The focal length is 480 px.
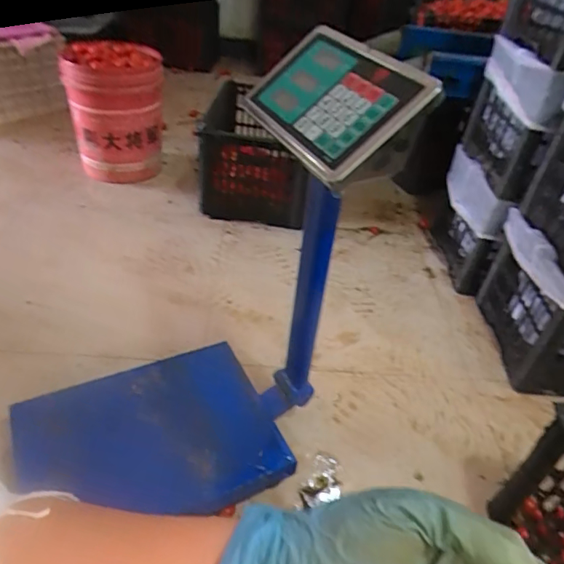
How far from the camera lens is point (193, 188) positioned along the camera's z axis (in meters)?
1.587

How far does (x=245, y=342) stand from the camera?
3.649 feet

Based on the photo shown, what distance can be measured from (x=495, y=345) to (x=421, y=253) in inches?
15.02

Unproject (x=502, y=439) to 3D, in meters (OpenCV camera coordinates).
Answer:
(0.435, 0.312, 0.952)

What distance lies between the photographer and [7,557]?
0.255 meters

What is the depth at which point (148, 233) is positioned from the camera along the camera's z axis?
54.23 inches

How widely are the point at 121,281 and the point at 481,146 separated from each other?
1.053 metres

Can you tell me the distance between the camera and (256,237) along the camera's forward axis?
1.442 m

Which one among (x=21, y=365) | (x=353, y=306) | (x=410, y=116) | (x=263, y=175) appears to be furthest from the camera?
(x=263, y=175)

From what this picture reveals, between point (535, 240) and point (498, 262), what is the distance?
8.93 inches

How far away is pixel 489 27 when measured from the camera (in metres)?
1.877

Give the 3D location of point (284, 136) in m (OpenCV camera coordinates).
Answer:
(0.003, -0.171, 0.566)

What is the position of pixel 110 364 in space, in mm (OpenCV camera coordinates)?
(-360, 174, 1012)

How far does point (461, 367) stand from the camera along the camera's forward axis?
3.660 ft

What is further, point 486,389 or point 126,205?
point 126,205

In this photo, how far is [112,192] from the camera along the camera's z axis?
1594 mm

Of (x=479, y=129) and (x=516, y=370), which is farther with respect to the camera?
(x=479, y=129)

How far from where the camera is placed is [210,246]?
1.377 meters

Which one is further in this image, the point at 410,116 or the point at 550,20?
the point at 550,20

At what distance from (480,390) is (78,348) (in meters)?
0.891

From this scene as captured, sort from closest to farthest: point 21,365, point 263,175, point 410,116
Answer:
point 410,116
point 21,365
point 263,175

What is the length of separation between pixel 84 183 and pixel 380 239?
1.004m

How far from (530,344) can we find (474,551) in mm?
1010
